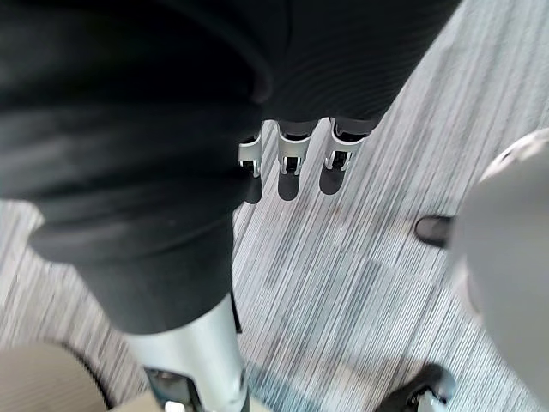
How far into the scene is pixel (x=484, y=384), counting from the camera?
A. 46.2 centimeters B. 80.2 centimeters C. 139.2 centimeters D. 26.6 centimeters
A. 46.2 centimeters
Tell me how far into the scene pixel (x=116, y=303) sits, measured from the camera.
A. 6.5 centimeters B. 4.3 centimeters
A. 6.5 centimeters
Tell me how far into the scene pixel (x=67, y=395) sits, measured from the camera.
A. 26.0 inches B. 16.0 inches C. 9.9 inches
A. 26.0 inches
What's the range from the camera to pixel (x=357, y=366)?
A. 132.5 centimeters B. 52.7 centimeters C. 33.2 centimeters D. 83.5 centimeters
B. 52.7 centimeters
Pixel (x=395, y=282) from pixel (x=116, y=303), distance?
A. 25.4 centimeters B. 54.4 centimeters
B. 54.4 centimeters
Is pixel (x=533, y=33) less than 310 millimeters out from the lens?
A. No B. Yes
A. No
